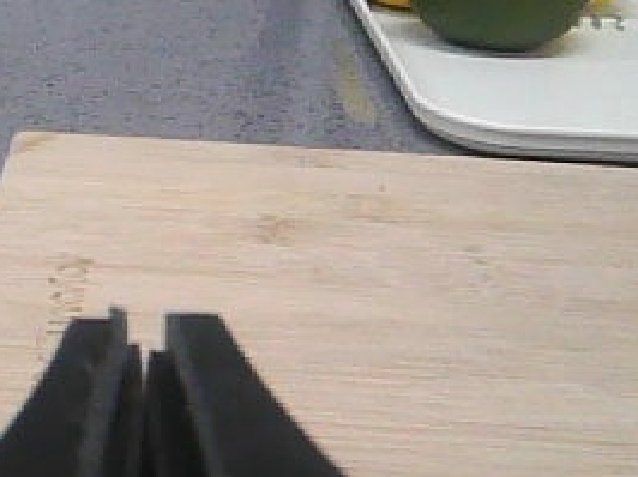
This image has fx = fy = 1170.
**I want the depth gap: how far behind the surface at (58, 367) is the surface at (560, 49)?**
approximately 46.5 cm

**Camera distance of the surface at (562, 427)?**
approximately 26.7 cm

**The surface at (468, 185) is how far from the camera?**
approximately 37.8 cm

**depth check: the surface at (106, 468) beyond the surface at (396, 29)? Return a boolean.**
false

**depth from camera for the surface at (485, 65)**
approximately 54.0 cm

